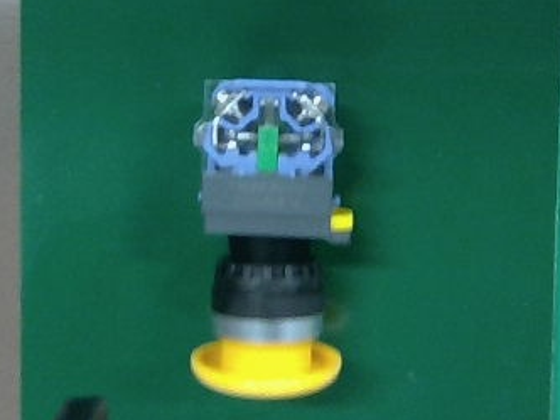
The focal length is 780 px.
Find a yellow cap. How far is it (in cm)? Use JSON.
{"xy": [245, 370], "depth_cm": 19.0}
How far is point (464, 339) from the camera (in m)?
0.21
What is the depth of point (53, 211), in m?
0.21
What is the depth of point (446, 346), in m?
0.21
